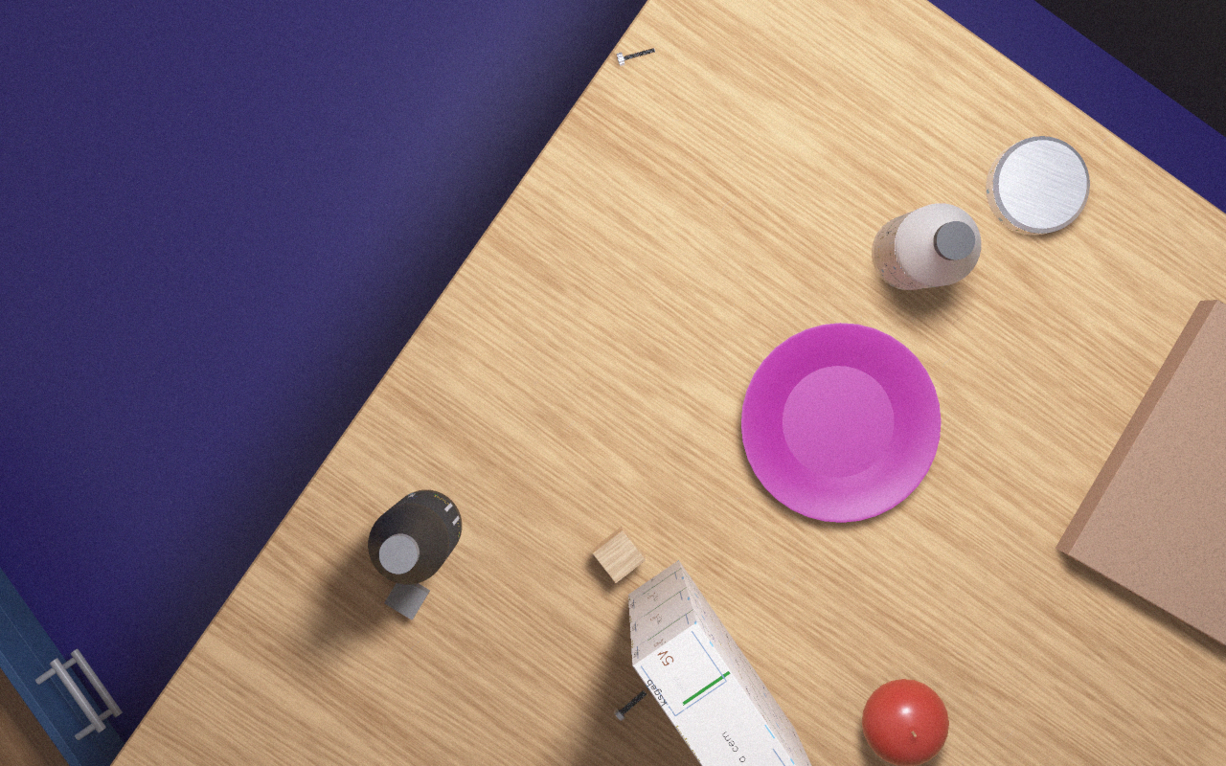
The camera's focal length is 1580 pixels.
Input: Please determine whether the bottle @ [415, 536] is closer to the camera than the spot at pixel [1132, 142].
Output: yes
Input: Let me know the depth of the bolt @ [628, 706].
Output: 1.42m
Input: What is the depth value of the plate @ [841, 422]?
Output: 1.42m
